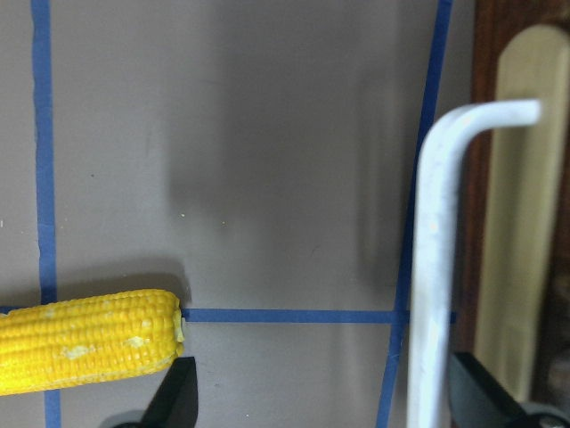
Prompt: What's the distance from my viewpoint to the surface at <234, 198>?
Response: 27.1 centimetres

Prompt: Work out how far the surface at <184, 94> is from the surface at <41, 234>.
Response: 12.5 centimetres

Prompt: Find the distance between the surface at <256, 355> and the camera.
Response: 29.8 centimetres

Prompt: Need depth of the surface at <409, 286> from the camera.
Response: 30.7 centimetres

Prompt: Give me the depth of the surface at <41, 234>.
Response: 25.7 centimetres

